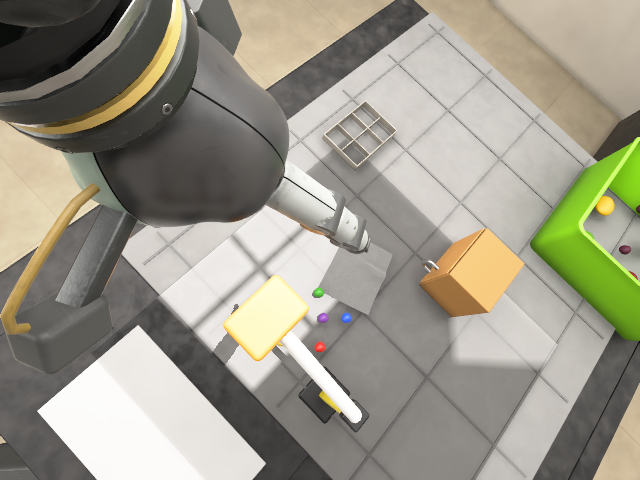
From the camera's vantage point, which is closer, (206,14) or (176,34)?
(176,34)

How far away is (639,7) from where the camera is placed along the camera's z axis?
6.298ft

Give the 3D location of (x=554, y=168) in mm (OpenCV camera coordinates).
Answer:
(747, -228, 1105)

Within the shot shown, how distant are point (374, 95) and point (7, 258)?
5.139 ft

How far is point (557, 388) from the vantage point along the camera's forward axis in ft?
2.94

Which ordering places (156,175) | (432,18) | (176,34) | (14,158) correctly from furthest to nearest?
(14,158), (432,18), (156,175), (176,34)

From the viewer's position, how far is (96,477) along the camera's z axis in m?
0.66

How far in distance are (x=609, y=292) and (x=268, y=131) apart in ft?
3.68

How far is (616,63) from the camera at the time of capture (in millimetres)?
2151

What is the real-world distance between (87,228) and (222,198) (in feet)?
2.76

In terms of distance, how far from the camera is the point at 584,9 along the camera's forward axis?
208.8 centimetres

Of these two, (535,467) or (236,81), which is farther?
(535,467)

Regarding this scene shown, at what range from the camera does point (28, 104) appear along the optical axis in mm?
74

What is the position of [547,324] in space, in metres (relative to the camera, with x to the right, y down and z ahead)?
(0.619, 0.230, 0.944)

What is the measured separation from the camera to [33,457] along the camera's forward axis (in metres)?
0.66

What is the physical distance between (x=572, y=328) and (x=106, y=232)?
45.71 inches

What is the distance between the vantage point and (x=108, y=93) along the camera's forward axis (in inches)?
3.09

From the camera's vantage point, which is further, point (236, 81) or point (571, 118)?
point (571, 118)

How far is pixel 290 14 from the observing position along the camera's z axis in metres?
2.04

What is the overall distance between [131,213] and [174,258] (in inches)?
29.08

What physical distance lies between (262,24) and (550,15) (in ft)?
6.01

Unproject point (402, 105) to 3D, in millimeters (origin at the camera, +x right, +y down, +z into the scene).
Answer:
(252, -411, 1061)

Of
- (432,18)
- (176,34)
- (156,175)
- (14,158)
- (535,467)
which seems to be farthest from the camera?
(14,158)
